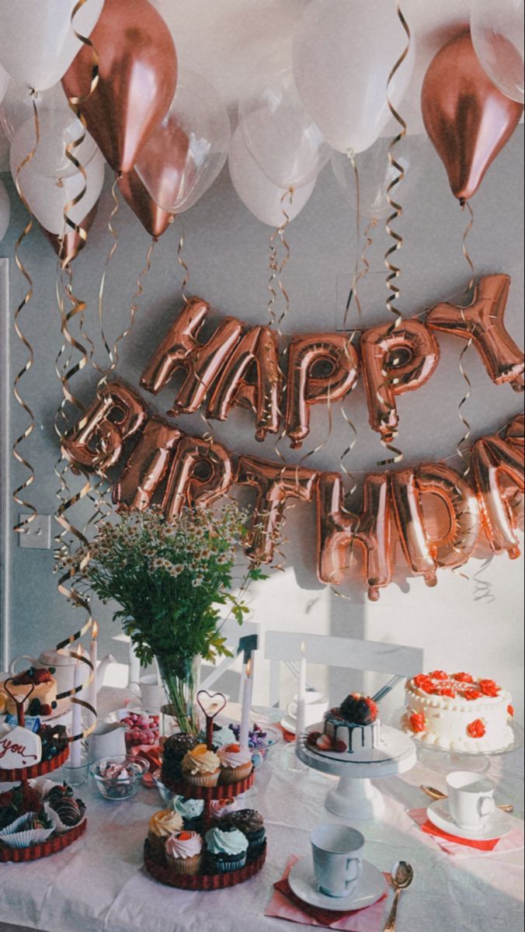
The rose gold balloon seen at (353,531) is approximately 0.23 meters in width.
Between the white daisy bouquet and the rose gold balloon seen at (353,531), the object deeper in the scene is the rose gold balloon.
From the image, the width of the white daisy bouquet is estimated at 0.40 meters.
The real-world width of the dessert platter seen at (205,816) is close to 0.21 meters.
